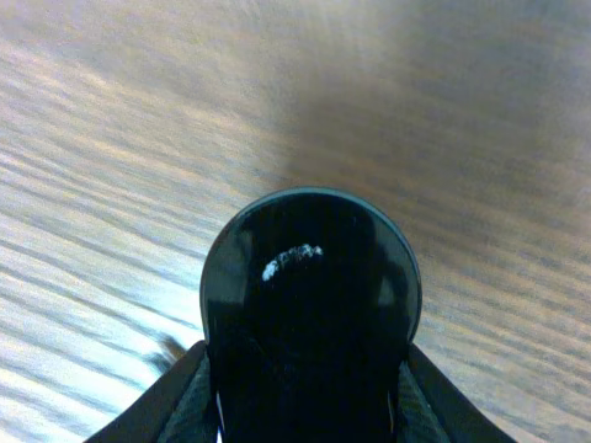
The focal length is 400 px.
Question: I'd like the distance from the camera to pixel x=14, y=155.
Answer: About 134 millimetres.

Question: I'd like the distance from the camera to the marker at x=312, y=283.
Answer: About 79 millimetres.

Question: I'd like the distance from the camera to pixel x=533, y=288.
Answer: About 120 millimetres.

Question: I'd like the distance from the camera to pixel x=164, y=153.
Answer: About 129 millimetres.

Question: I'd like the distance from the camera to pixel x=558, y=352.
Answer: About 121 millimetres.

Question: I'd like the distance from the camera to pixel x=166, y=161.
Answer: About 129 millimetres.

